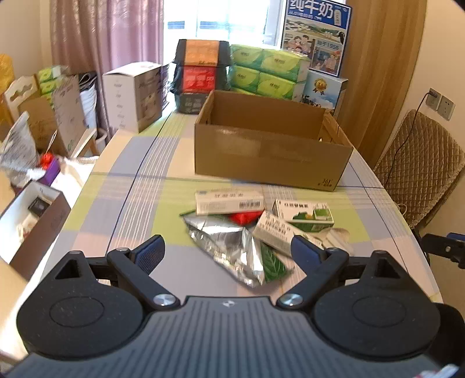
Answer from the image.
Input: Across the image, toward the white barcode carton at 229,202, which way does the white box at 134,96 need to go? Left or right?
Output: right
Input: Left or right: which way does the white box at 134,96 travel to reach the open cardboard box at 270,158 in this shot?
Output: right
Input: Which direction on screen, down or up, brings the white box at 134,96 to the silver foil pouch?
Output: down
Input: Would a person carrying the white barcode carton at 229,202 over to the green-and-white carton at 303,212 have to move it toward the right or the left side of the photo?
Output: right
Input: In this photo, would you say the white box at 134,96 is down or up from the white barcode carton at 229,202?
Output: up
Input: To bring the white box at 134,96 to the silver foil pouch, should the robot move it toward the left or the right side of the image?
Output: right
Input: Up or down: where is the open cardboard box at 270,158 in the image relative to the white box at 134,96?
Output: down
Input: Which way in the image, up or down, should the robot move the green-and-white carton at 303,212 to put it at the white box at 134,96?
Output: up
